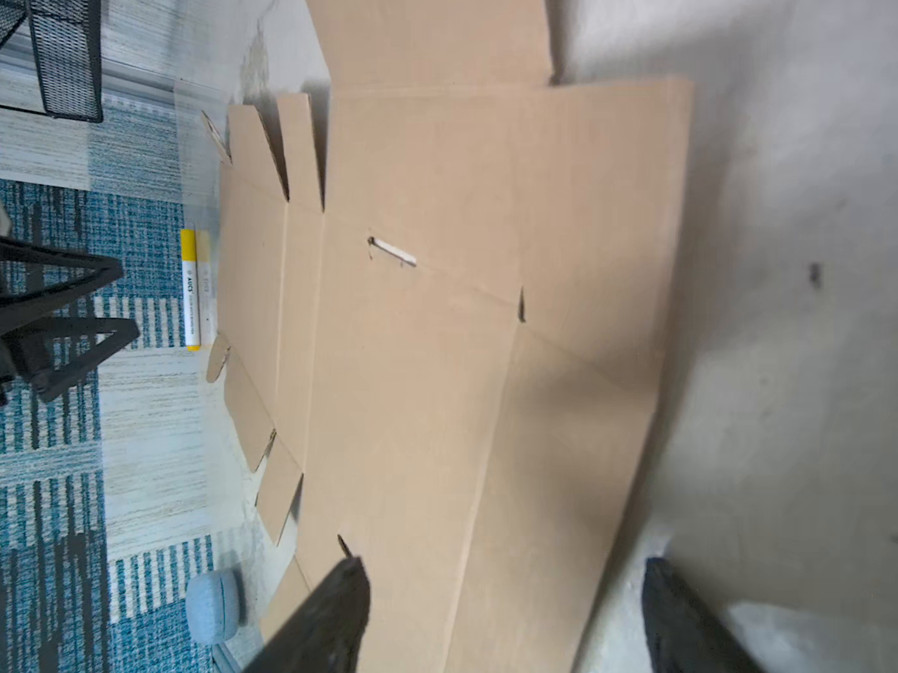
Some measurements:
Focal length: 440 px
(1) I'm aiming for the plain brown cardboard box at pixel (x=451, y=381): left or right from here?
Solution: Left.
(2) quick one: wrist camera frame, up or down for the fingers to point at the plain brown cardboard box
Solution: Up.
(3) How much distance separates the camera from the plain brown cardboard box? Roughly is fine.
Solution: 14 centimeters.
